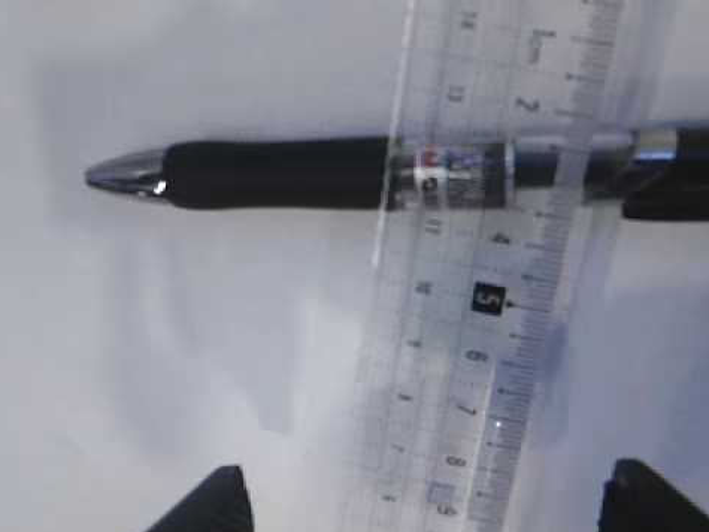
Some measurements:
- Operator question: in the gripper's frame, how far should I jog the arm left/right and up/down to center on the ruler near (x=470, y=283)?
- right: 9 millimetres, then up: 30 millimetres
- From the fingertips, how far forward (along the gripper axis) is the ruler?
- 15 millimetres
